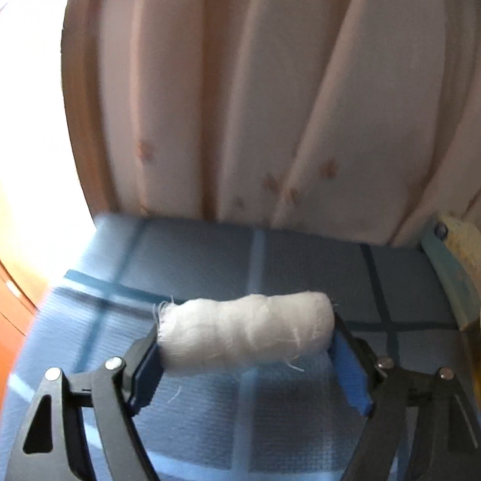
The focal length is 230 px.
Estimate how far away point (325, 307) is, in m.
0.100
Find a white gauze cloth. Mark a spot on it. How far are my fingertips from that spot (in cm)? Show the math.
Where the fingertips would meet: at (250, 317), depth ≈ 13.1 cm
White gauze cloth: at (202, 334), depth ≈ 9.0 cm
Ahead = object depth - fingertip depth = 9.0 - 13.1 = -4.1 cm
Right of the fingertips ≈ -1.9 cm
Down from the fingertips ≈ -0.3 cm
Total distance = sqrt(ahead^2 + right^2 + down^2) = sqrt((-4.1)^2 + (-1.9)^2 + (-0.3)^2) = 4.5 cm
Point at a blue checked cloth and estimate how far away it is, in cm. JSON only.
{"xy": [270, 427], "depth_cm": 10.3}
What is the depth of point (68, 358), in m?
0.108
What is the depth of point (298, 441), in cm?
9.7
